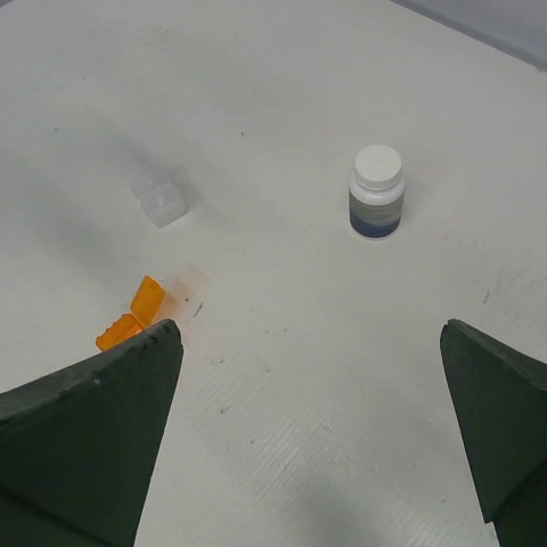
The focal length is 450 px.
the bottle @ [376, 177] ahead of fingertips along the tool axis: 21.0 cm.
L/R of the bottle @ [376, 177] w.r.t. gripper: Right.
